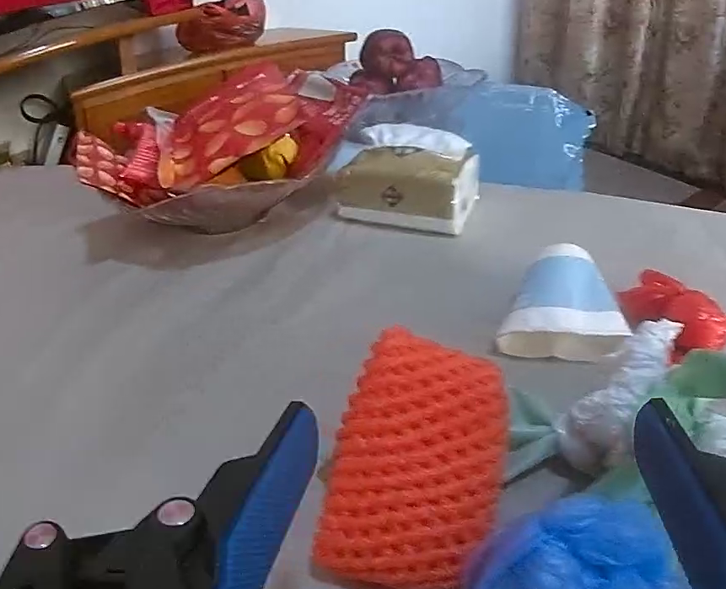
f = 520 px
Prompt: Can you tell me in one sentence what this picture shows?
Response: A two-fingered gripper reaches over a grey table holding foam netting, crumpled plastic bags, a paper cup, a pack of tissues and a bowl of packaged items.

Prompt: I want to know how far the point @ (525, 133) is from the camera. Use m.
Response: I'd say 0.777 meters.

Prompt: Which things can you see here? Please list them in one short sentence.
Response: I can see a gripper, orange-red foam netting, plastic bags, a paper cup, a tissue pack, a filled glass bowl and a curtain.

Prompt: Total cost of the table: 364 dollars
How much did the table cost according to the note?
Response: The table cost 364 dollars.

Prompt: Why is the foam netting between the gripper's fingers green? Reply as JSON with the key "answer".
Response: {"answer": "The foam netting isn't green; it is orange-red."}

